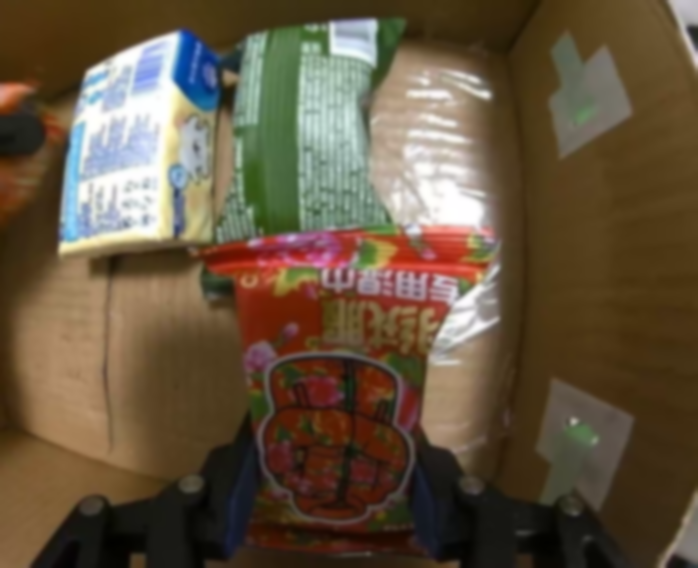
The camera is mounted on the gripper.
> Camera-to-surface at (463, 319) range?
approximately 149 mm
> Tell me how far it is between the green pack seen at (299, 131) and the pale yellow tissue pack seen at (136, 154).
approximately 64 mm
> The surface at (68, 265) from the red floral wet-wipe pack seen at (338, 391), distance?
approximately 181 mm
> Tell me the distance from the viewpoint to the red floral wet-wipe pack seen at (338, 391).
approximately 83 mm
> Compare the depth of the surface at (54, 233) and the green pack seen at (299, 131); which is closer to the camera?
the green pack seen at (299, 131)
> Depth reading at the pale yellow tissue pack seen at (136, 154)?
approximately 109 mm
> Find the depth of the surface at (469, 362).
approximately 149 mm
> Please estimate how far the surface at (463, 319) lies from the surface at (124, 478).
approximately 202 mm
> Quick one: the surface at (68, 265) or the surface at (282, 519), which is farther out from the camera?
the surface at (68, 265)
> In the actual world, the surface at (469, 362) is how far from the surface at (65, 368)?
approximately 226 mm
